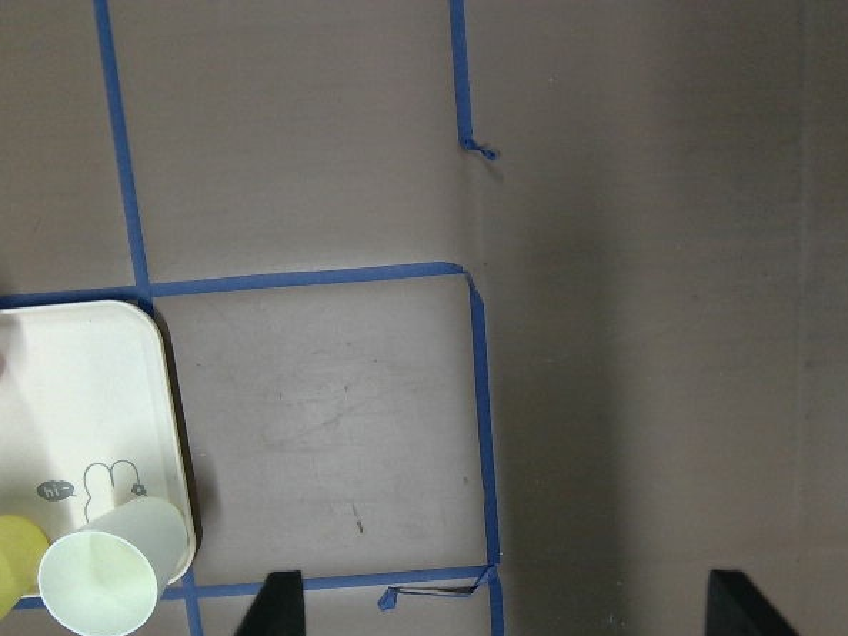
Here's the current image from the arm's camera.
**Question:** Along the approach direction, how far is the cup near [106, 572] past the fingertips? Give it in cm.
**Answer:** 30.7

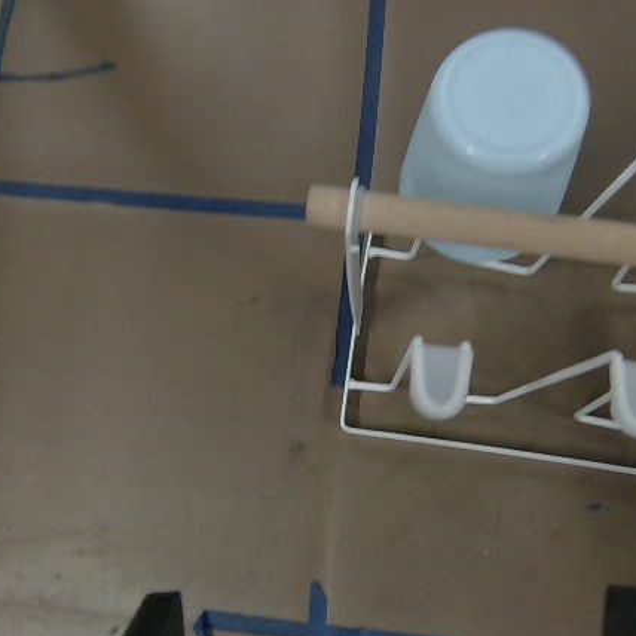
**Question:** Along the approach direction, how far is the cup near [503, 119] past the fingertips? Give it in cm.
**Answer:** 9.8

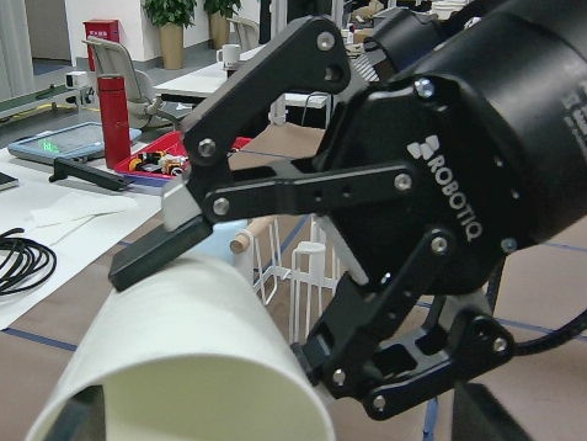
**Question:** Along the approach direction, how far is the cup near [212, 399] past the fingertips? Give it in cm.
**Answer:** 2.0

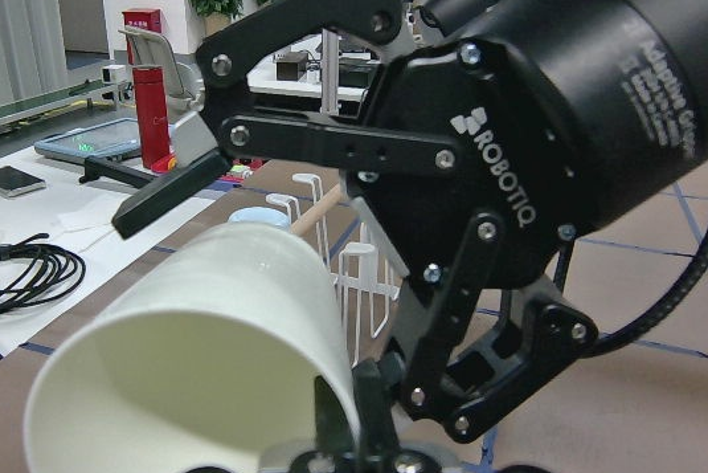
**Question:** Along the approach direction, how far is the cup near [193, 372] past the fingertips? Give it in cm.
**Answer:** 2.9

